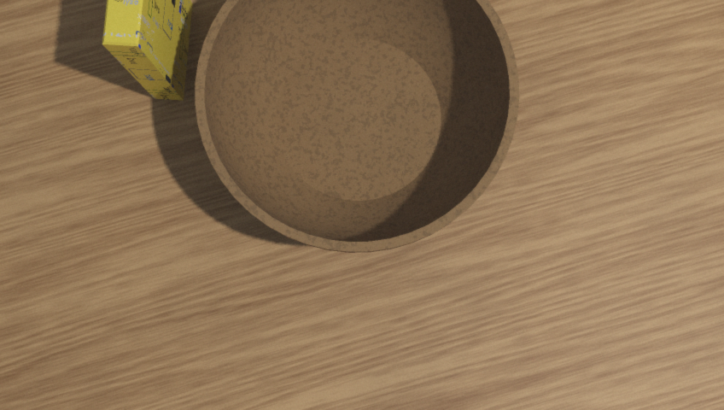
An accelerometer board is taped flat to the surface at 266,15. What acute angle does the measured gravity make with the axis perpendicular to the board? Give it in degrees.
67
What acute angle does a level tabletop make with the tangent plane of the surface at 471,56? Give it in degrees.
61
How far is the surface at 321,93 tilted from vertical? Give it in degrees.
90
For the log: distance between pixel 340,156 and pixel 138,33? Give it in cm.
10.3
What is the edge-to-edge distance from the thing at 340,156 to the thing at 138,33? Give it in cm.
1.7
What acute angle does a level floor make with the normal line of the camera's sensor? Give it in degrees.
82
